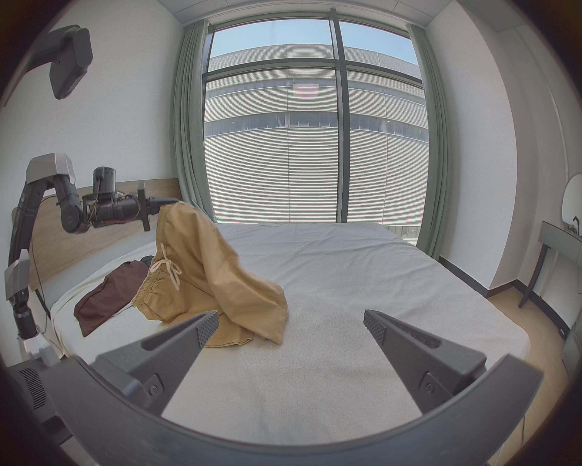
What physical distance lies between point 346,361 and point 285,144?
1.58 metres

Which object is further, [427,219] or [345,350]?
[427,219]

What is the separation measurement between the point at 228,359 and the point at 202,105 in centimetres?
195.4

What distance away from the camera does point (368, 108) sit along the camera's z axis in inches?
45.38

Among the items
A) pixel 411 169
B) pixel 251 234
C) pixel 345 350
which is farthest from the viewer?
pixel 411 169

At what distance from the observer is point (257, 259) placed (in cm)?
76.3

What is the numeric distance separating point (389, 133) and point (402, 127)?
0.18 m

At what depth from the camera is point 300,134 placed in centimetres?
134.8

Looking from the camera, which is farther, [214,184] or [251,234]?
[214,184]

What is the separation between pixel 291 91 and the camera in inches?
47.91

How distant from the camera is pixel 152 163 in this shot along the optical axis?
1.06 m

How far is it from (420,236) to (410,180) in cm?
59.4

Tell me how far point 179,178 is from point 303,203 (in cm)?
122.9

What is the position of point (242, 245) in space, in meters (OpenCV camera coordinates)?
(-0.291, 0.078, 0.936)

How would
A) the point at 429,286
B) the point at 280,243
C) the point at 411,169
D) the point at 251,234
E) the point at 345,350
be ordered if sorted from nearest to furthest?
the point at 345,350, the point at 429,286, the point at 280,243, the point at 251,234, the point at 411,169

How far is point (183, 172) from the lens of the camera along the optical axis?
4.149 feet

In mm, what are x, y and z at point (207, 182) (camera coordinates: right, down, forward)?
(-797, -481, 1356)

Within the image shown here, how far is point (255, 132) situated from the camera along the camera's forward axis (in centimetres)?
133.1

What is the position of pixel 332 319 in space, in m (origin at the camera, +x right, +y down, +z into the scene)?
(0.119, 0.241, 0.396)

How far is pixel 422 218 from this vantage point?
1.40m

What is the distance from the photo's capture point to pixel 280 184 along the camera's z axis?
4.856ft

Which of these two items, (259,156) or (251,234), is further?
(259,156)

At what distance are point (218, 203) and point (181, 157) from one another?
0.58 meters
